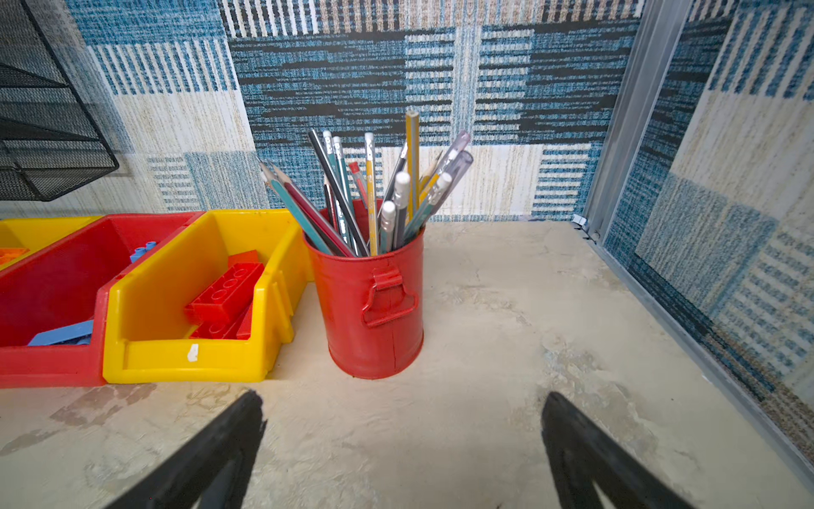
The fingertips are 5 inches off the table.
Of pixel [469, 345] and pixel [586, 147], pixel [469, 345] is lower.
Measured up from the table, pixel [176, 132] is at 5 inches.
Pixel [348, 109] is 6 inches above the table.
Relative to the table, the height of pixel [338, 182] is 6 inches.
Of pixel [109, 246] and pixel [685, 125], pixel [685, 125] is higher.
